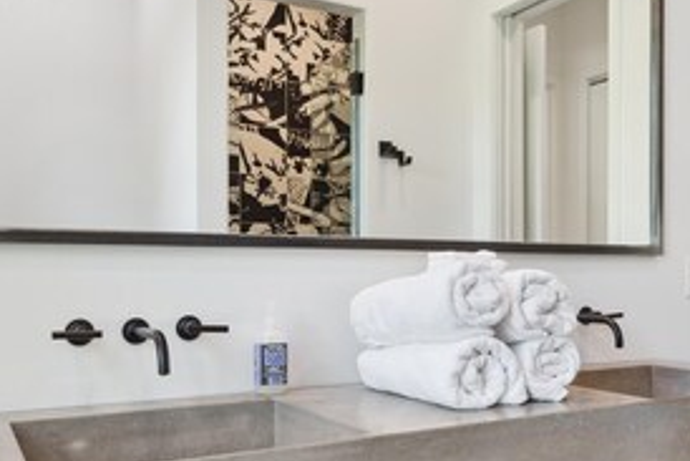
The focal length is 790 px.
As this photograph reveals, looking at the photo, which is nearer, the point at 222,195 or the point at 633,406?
the point at 633,406

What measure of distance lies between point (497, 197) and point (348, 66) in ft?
1.62

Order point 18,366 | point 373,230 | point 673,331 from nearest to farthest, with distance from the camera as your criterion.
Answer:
point 18,366
point 373,230
point 673,331

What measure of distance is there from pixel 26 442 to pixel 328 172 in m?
0.84

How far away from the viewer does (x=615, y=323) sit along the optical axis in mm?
2039

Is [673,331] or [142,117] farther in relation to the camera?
[673,331]

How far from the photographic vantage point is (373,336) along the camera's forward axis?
5.34 feet

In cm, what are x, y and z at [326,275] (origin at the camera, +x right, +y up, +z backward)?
(-4, -11, -177)

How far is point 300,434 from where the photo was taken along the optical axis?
144cm

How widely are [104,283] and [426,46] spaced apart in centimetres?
96

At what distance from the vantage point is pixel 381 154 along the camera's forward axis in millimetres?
1905

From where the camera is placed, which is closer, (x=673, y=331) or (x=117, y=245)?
(x=117, y=245)

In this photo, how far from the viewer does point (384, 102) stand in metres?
1.93

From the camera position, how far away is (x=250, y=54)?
1782 millimetres

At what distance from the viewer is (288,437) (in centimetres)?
150

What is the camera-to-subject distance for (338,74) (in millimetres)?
1880

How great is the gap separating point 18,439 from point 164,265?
1.41 ft

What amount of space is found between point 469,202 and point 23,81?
3.30 feet

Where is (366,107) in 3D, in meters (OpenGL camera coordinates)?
(0.06, 0.28, -1.91)

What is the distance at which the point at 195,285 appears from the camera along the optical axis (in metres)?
1.65

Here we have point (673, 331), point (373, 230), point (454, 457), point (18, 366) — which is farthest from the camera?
point (673, 331)

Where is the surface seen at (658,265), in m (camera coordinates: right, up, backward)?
(0.92, -0.10, -2.21)

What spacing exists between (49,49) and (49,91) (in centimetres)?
8
